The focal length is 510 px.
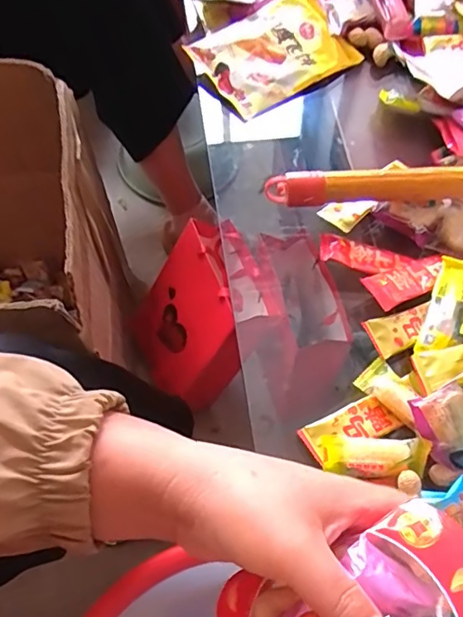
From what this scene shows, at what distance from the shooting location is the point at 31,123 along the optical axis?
756mm

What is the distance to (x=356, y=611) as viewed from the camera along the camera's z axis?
199 millimetres

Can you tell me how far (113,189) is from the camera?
1119 millimetres

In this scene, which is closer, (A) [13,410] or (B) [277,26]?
(A) [13,410]

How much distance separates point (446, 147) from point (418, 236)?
9.8 centimetres

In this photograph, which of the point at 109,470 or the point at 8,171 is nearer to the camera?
the point at 109,470

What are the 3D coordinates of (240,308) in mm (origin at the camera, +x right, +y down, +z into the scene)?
(15, 3, 741)

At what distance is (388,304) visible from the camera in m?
0.387

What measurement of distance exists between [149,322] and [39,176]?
0.882 ft

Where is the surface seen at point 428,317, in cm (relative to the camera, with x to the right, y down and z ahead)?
(15.4, 0.8, 39.1)

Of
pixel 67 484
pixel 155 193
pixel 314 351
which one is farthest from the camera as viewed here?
pixel 155 193

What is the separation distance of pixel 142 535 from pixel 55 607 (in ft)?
1.819

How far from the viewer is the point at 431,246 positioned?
1.430ft

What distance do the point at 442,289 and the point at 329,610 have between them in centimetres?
27.5

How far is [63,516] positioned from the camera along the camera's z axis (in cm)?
24.5

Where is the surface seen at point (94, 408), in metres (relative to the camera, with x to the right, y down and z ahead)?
(-0.068, 0.052, 0.261)

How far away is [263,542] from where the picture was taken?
8.31 inches

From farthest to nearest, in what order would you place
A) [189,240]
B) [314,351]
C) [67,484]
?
1. [189,240]
2. [314,351]
3. [67,484]

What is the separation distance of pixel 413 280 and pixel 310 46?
0.286 m

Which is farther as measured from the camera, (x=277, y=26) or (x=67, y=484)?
(x=277, y=26)

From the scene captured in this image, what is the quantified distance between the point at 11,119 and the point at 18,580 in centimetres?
62.1

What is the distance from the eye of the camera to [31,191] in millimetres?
866

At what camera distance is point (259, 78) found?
21.18 inches
